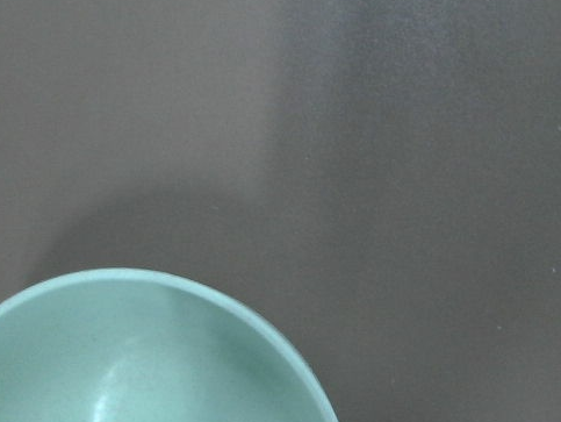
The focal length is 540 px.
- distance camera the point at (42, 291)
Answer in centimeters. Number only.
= 18.0
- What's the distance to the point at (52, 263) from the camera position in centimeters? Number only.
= 21.6
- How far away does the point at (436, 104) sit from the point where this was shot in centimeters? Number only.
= 19.8
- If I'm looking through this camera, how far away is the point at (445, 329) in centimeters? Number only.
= 19.6
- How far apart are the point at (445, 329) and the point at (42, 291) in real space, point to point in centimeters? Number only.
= 14.1
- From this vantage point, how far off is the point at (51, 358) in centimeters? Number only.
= 19.1
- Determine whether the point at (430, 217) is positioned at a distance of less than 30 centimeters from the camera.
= yes
